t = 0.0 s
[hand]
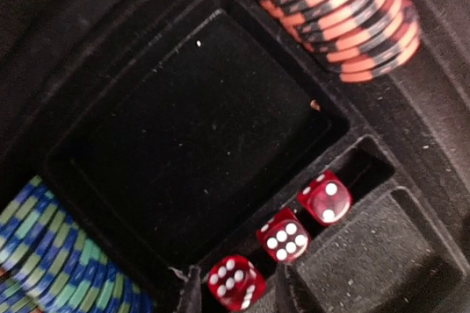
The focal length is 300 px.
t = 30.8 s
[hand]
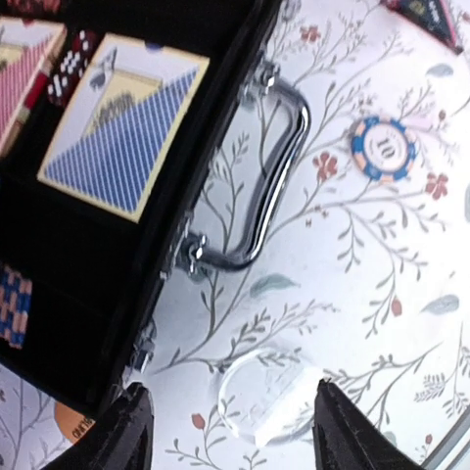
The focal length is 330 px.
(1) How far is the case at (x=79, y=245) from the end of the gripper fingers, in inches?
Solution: 4.4
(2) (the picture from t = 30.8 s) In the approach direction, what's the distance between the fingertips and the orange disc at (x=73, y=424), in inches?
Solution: 1.5
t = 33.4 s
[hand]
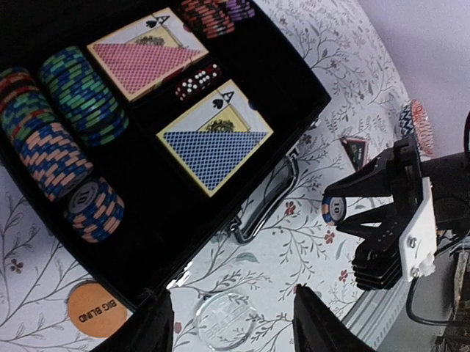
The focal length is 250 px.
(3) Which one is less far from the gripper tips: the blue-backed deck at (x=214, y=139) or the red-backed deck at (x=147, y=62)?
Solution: blue-backed deck
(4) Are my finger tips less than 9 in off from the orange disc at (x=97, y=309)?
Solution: Yes
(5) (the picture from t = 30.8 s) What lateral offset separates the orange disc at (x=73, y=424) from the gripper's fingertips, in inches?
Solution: left 4.0
